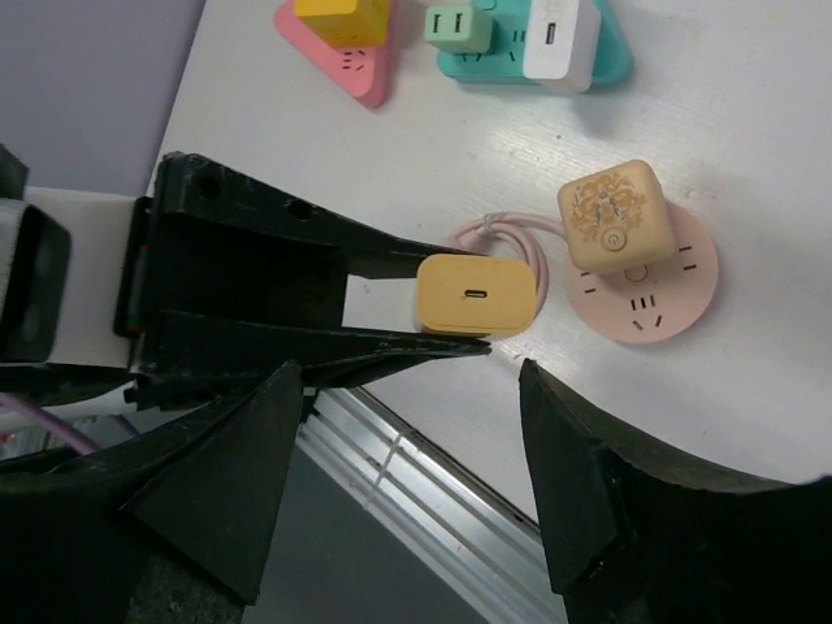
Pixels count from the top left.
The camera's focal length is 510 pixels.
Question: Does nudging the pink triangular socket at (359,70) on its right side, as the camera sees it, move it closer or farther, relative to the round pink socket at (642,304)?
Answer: Farther

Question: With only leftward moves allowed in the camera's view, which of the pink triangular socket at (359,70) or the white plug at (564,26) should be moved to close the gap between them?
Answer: The white plug

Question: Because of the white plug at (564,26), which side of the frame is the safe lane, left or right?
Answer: Left

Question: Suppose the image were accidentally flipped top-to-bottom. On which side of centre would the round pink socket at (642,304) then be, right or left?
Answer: Right

